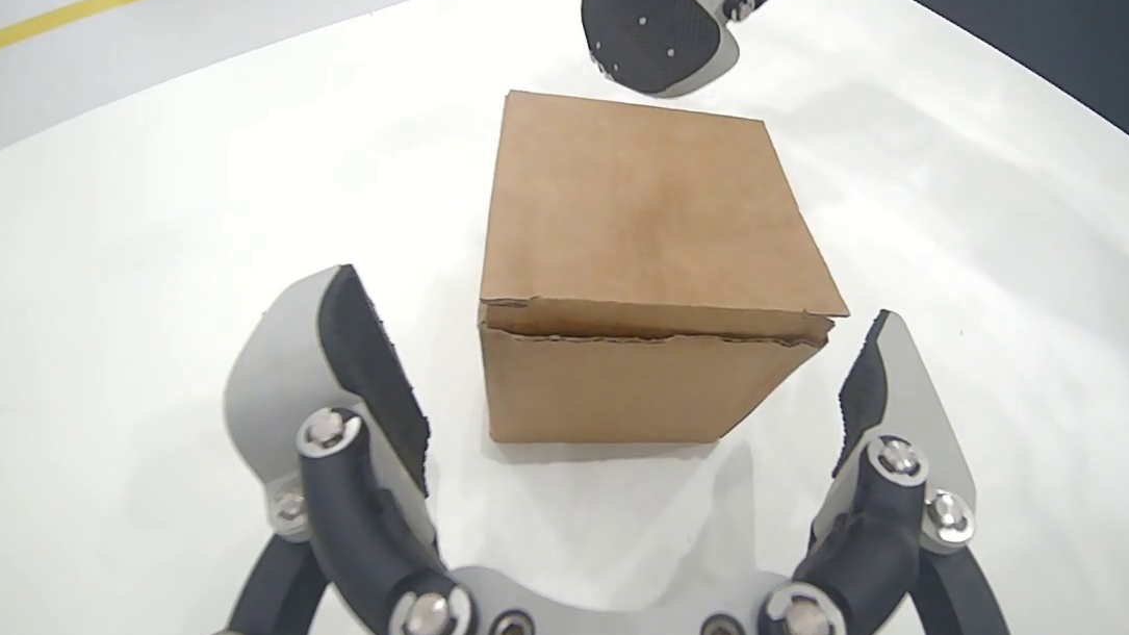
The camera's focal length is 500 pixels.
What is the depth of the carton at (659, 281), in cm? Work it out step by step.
Real size ≈ 8.1 cm
Edge pixels: (483, 264), (843, 300)
Size in pixels = √((843 - 483)² + (300 - 264)²) = 362 px
Depth = focal length · real size / size in pixels = 500 · 8.1 / 362 = 11.2 cm
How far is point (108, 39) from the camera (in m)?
1.138
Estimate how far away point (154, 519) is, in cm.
14.3
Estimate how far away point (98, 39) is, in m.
1.133
